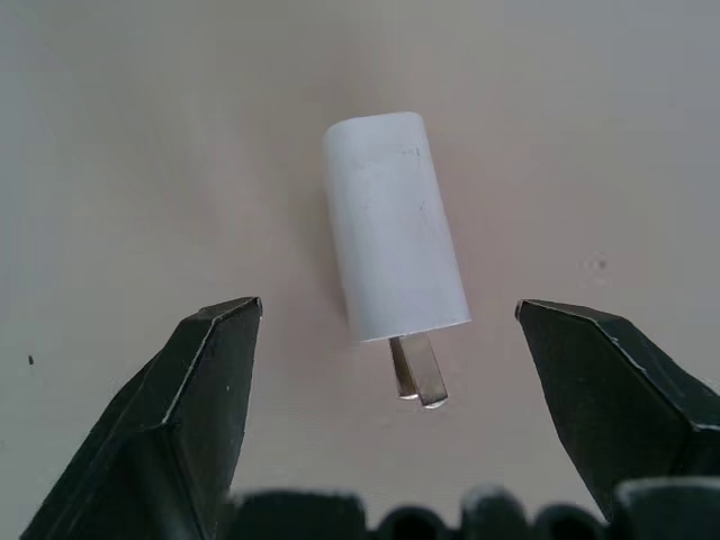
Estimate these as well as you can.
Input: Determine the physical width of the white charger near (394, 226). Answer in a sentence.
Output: That'd be about 3.0 cm.
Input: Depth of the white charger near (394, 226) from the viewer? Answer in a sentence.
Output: I'd estimate 11.3 cm.
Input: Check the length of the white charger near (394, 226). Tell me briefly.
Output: 7.7 cm, roughly.
